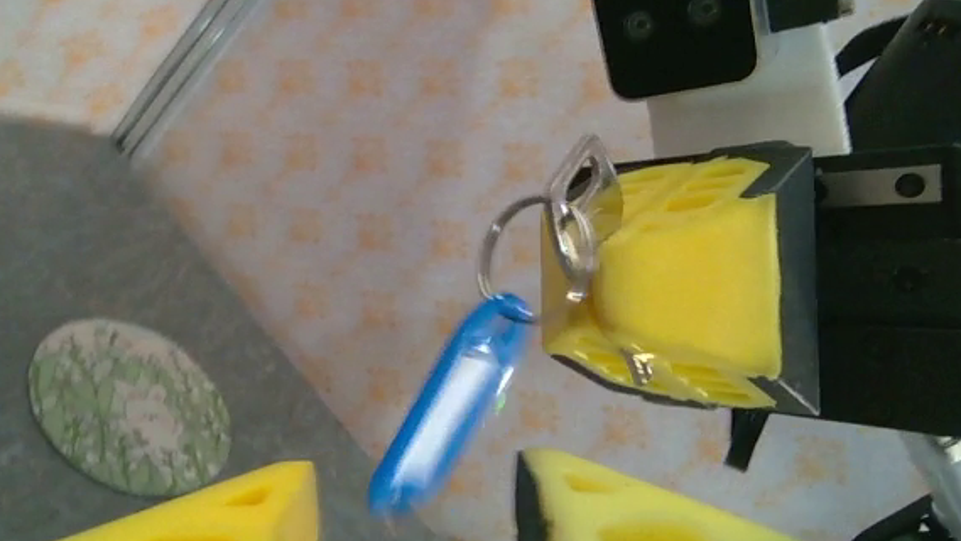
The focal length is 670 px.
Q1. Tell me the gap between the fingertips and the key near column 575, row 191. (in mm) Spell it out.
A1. Fifty-nine millimetres.

